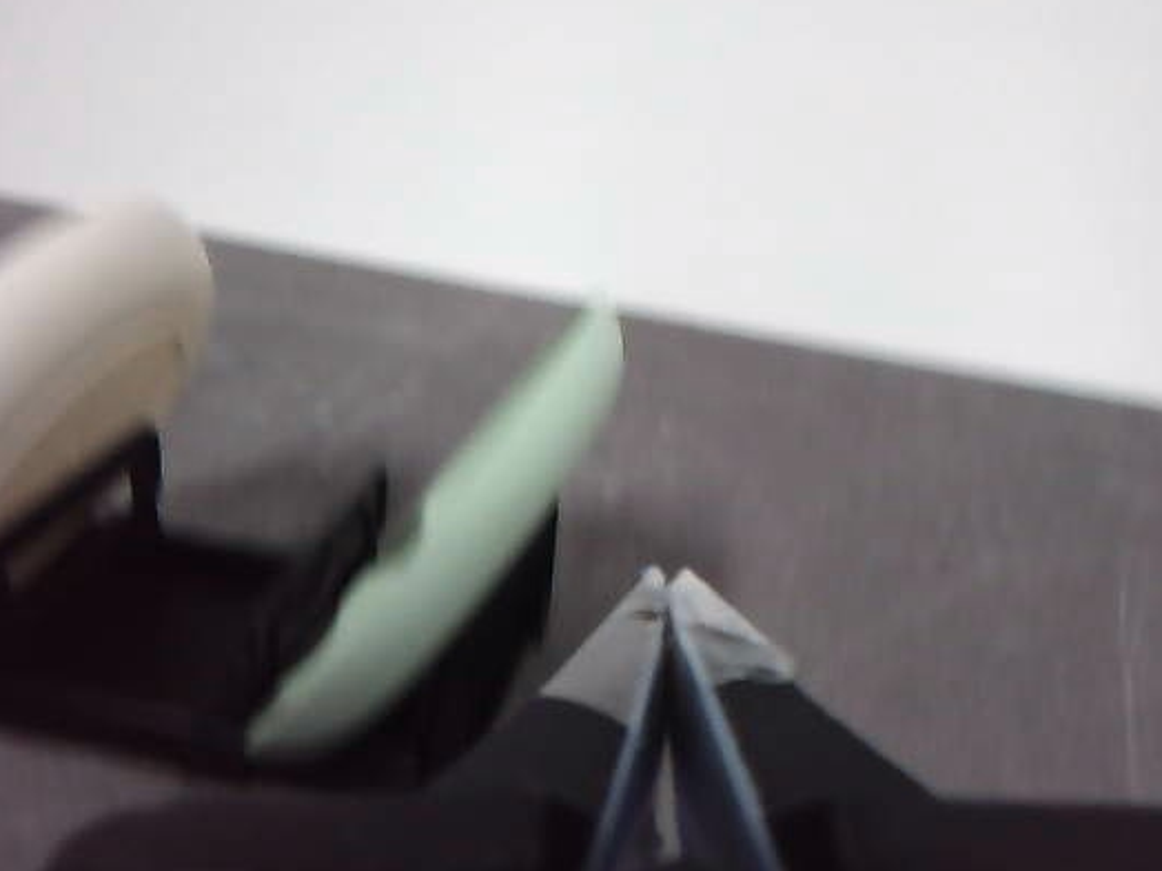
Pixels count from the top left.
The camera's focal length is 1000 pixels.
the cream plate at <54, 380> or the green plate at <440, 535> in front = the green plate
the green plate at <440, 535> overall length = 164 millimeters
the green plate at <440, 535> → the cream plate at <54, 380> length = 148 millimeters
